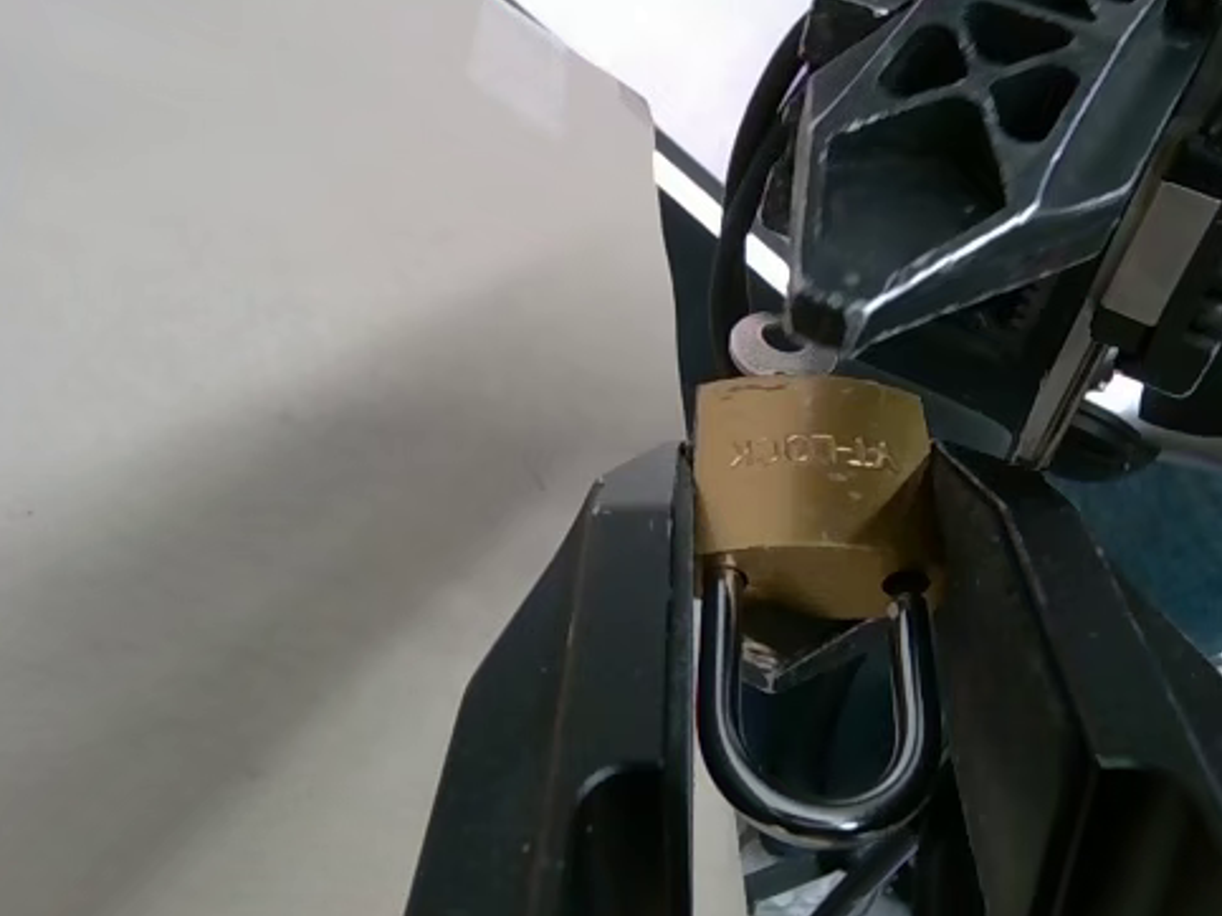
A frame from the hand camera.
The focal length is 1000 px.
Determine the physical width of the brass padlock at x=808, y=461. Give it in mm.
21
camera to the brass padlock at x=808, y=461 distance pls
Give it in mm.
92
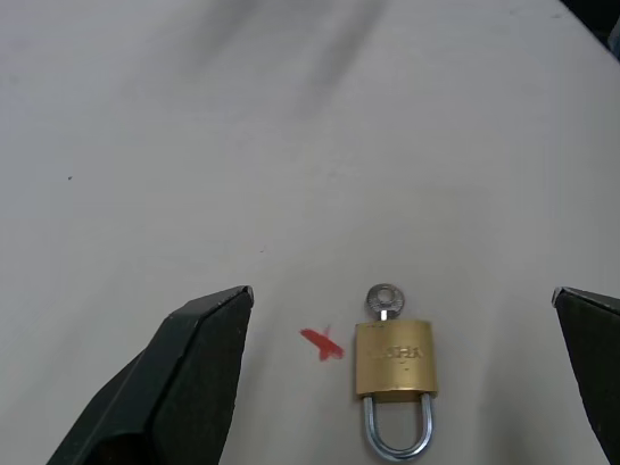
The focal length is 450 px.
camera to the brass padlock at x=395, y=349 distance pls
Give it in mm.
128
